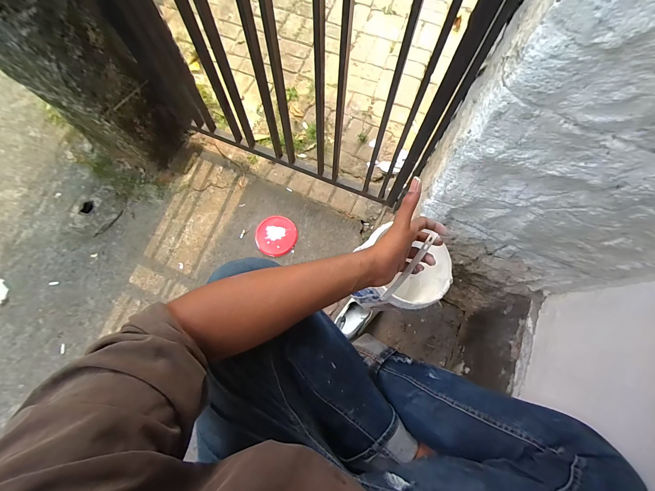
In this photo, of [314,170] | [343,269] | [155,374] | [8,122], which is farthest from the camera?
[8,122]

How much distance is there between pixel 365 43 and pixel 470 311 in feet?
5.04

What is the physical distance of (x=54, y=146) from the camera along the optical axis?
1.44 m

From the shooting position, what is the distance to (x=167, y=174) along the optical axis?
132.6cm

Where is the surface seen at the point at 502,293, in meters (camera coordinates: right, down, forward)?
(0.537, 0.148, 0.852)

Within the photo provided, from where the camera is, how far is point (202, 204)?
1.30m

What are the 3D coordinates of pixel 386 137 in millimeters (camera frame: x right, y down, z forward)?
(300, -544, 1403)

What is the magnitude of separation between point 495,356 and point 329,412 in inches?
25.04

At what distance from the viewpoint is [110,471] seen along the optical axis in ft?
0.62

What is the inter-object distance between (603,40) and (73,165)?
186.2cm

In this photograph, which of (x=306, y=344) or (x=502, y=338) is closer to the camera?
(x=306, y=344)

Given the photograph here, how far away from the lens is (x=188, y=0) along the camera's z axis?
739 millimetres

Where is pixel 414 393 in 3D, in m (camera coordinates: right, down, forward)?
(0.150, 0.254, 0.479)

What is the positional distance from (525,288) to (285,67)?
58.66 inches

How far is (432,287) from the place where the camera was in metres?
0.61

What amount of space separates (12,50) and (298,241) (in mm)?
1105

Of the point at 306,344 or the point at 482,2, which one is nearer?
the point at 306,344

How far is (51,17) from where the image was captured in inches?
29.85

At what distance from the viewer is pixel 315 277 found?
1.202 feet

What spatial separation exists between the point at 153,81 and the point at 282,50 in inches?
28.91

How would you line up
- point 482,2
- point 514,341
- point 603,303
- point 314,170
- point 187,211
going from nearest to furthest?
point 482,2
point 603,303
point 514,341
point 314,170
point 187,211

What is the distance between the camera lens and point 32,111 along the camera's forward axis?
1521 millimetres

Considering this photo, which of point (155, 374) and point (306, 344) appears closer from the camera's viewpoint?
point (155, 374)
